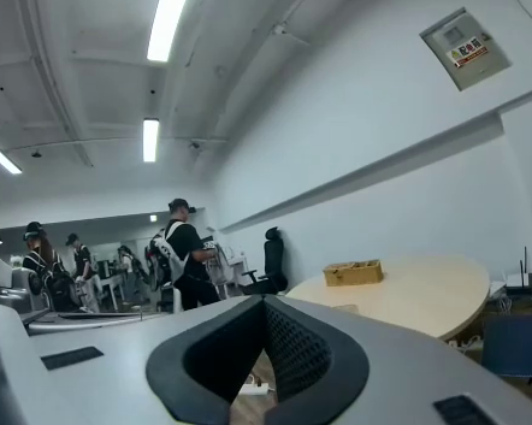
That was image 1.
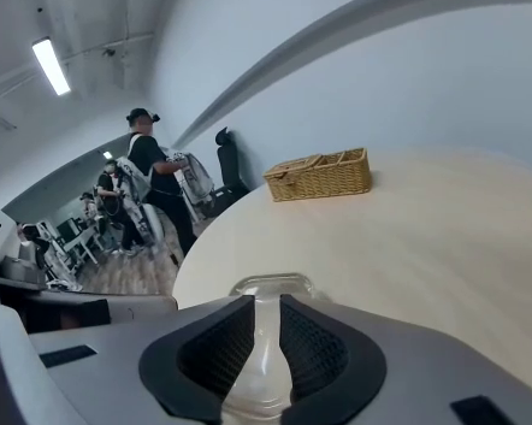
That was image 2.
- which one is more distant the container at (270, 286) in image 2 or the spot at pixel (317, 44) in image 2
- The spot at pixel (317, 44) in image 2.
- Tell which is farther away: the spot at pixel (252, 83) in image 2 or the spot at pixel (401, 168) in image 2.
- The spot at pixel (252, 83) in image 2.
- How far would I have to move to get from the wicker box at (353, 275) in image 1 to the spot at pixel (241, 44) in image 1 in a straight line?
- 2.52 m.
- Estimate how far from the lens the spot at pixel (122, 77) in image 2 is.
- 2.21 m.
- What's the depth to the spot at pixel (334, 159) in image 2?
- 0.52 m.
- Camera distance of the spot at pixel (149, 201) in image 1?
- 3.48 m.
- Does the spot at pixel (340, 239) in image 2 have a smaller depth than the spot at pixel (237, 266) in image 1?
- Yes.
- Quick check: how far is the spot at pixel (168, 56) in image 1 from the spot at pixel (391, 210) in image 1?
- 2.35 m.
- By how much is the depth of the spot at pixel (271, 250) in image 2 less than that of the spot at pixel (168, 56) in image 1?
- 0.81 m.
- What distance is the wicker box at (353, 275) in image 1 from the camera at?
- 0.86 m.
